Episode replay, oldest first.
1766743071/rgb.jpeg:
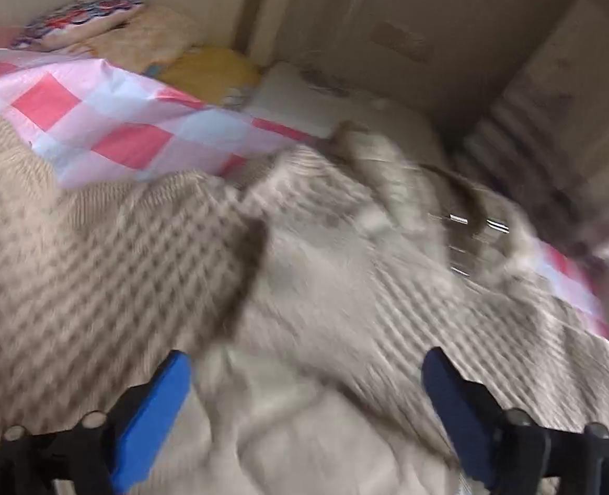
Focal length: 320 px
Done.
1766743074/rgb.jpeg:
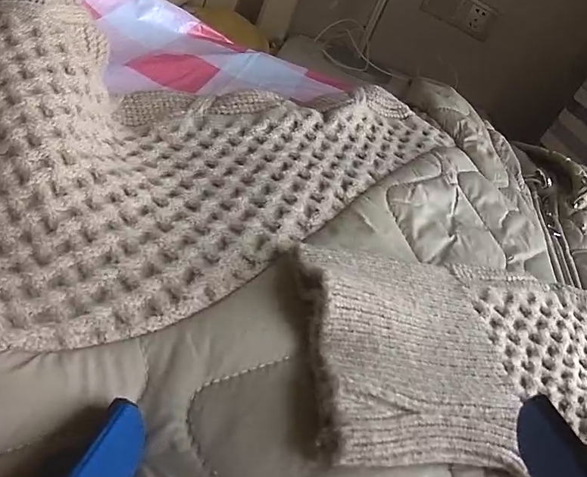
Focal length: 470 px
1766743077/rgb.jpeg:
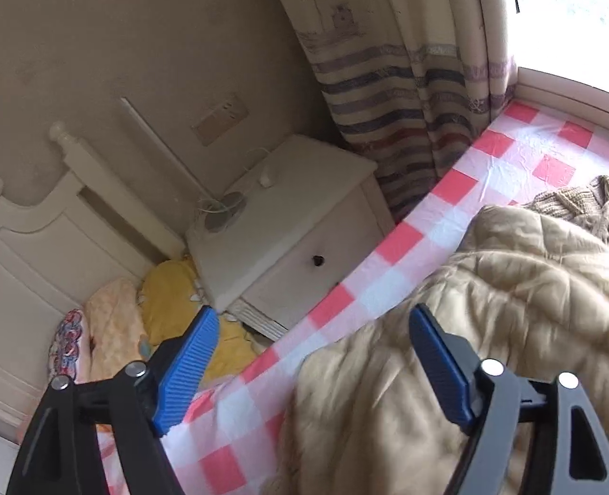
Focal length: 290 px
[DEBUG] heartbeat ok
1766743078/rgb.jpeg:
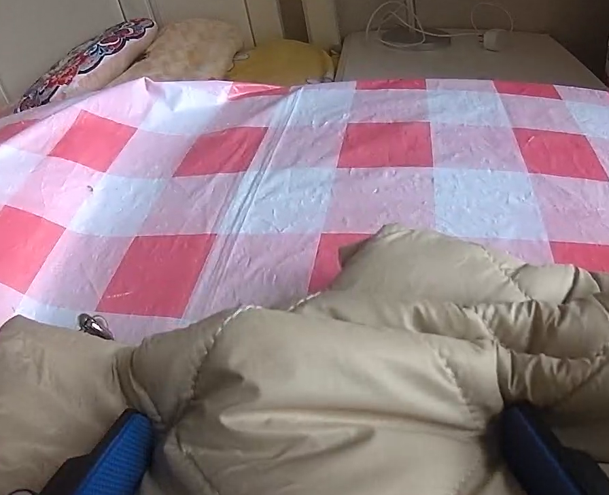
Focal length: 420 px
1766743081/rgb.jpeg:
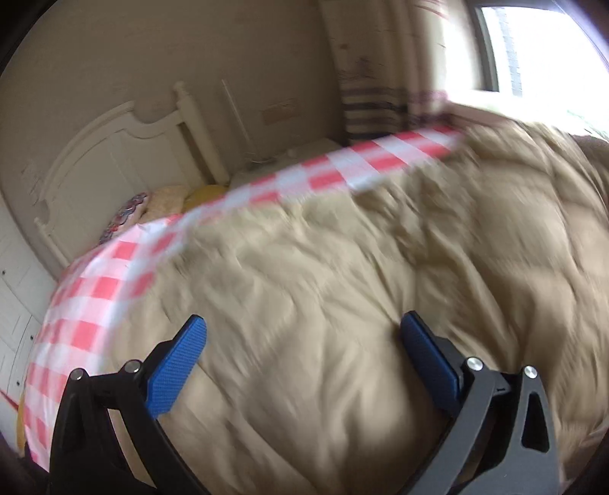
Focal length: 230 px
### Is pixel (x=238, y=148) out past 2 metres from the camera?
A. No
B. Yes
A

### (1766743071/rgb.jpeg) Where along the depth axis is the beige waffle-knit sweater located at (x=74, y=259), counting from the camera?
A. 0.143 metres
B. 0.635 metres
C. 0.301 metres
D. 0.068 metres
A

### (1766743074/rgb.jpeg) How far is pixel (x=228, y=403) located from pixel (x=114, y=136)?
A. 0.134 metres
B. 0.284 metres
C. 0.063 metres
A

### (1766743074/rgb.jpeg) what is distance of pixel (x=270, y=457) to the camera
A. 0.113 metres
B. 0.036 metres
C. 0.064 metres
A

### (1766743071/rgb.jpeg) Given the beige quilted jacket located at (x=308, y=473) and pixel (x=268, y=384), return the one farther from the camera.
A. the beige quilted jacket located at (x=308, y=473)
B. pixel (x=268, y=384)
B

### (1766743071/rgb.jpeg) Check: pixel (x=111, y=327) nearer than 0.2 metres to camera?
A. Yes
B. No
A

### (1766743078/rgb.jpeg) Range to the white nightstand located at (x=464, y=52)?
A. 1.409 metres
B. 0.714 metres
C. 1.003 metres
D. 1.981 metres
B

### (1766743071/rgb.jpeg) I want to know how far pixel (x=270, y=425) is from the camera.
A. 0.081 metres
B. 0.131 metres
B

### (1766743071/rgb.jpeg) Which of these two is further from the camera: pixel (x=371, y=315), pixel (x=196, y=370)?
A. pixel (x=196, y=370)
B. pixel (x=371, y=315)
B

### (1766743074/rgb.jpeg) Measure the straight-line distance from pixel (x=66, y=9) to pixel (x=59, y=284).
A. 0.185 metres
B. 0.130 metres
B

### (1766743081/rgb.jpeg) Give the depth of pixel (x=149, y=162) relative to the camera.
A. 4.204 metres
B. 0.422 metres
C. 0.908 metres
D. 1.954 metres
C

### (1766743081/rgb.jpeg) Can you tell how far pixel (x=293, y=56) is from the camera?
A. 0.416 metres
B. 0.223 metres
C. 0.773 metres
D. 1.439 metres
C

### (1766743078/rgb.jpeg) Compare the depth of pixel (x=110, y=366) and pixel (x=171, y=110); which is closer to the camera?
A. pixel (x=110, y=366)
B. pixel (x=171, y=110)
A

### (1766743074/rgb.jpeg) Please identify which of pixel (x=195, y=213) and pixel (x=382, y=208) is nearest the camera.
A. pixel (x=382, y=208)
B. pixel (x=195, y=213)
B

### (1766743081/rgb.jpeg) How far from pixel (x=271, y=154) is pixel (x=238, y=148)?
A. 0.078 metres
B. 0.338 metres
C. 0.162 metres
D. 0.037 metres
C

